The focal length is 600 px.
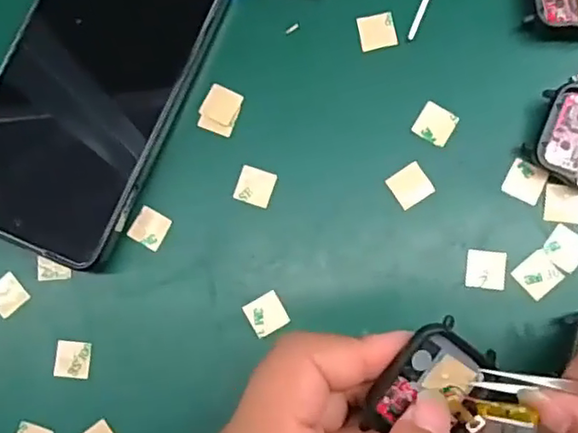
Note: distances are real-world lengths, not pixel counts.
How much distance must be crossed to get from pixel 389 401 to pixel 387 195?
0.089 metres

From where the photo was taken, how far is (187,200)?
26.3cm

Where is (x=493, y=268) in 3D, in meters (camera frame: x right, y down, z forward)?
(0.084, 0.022, 0.249)

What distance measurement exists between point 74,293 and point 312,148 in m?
0.121

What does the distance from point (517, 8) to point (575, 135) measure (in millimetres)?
61

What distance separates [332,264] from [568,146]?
10.6cm

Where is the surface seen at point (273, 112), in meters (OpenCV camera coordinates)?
(-0.007, -0.045, 0.267)

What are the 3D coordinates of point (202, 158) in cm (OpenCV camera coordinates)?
(-3.8, -2.5, 26.4)

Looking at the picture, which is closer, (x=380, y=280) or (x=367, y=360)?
(x=367, y=360)

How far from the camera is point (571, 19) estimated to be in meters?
0.253

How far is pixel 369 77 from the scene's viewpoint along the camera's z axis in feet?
0.873

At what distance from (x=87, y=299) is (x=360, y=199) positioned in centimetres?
12.6

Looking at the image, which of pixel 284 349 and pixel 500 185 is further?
pixel 500 185

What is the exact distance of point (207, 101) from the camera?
268 millimetres

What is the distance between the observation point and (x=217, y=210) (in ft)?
0.858

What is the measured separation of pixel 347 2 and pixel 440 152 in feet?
0.256

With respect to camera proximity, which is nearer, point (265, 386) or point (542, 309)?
point (265, 386)

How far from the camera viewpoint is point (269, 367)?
0.637ft

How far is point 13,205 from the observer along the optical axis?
10.00 inches

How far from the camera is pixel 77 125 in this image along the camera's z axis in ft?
0.898

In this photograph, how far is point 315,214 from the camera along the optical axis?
0.843 feet
